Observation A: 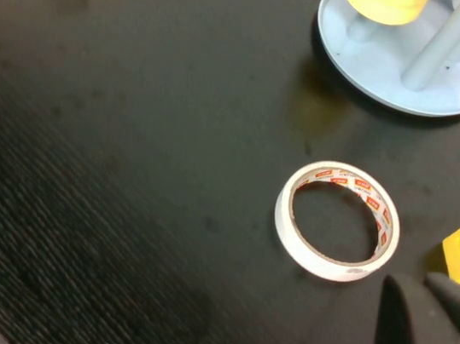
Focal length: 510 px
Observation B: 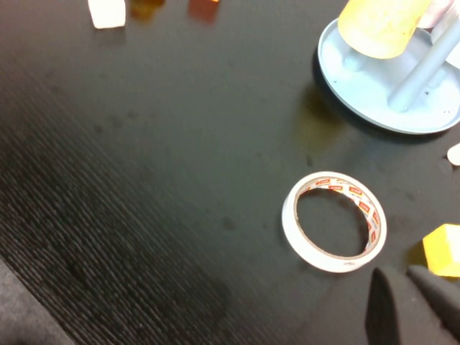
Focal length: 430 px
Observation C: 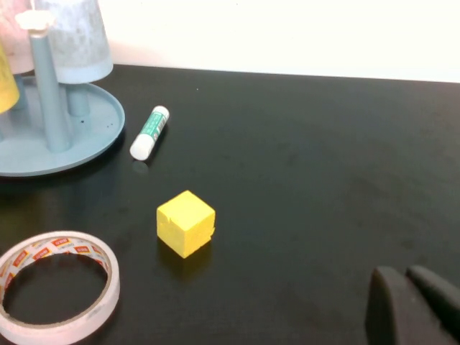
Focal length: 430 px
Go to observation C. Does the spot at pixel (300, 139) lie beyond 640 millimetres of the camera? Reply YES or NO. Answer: NO
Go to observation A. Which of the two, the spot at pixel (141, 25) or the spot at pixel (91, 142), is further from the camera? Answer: spot at pixel (141, 25)
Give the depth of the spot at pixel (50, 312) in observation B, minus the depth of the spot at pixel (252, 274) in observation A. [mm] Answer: -48
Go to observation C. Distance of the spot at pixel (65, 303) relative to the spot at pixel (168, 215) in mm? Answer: 97
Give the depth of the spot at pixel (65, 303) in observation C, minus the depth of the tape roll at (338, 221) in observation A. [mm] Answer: -81
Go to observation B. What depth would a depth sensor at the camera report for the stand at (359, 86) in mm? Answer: 477
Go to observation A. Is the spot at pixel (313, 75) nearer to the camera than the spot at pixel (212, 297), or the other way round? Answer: spot at pixel (212, 297)
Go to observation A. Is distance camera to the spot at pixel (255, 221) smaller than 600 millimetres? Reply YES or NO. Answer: YES
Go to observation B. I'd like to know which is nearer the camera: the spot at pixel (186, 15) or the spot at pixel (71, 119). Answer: spot at pixel (71, 119)
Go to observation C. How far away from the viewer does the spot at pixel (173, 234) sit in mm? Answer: 349
